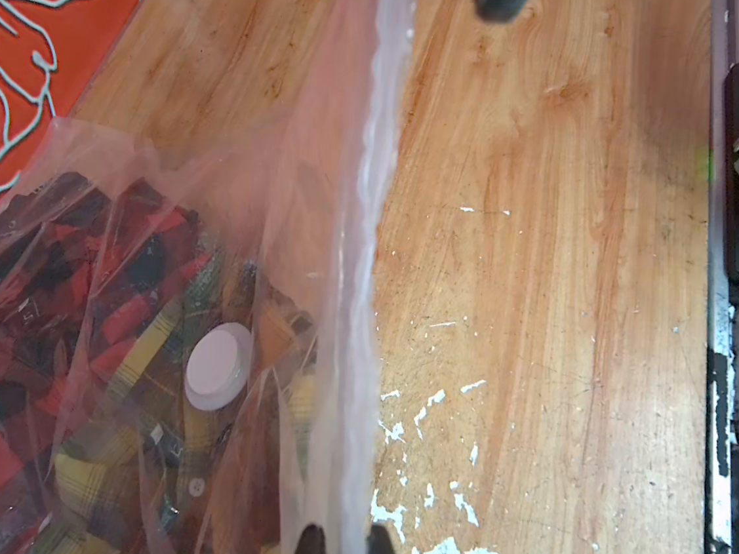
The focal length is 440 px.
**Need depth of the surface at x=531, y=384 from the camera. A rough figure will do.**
33 centimeters.

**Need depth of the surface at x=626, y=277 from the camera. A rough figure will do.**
35 centimeters.

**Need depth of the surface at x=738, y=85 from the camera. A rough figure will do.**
40 centimeters.

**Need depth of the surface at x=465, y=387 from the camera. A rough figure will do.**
33 centimeters.

